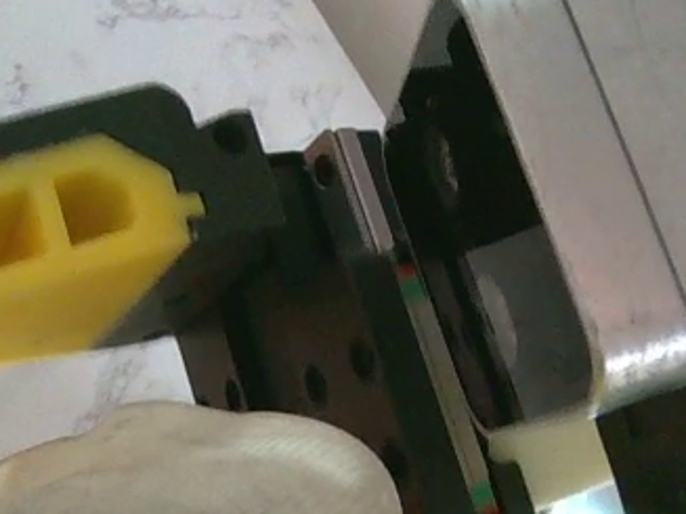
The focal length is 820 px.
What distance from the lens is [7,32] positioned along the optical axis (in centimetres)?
40.1

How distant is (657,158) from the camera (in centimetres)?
8.1

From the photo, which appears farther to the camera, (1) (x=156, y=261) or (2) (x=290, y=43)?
(2) (x=290, y=43)

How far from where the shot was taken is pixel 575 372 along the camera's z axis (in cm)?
8.3

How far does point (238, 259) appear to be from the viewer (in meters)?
0.137

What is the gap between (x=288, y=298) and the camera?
0.143 metres

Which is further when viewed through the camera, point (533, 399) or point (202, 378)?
point (202, 378)

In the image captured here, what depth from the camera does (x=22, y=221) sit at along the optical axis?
0.394ft

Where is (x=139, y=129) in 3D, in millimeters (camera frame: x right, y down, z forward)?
(-30, -19, 125)

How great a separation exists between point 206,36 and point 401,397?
42.8 cm

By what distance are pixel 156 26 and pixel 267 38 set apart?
9.5 cm

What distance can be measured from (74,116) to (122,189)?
13 millimetres

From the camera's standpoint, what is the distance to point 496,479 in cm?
12.7

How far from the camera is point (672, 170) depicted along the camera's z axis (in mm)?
81

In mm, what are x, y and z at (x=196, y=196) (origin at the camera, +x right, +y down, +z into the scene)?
(-22, -9, 124)

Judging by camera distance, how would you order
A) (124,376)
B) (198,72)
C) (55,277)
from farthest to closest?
(198,72) → (124,376) → (55,277)
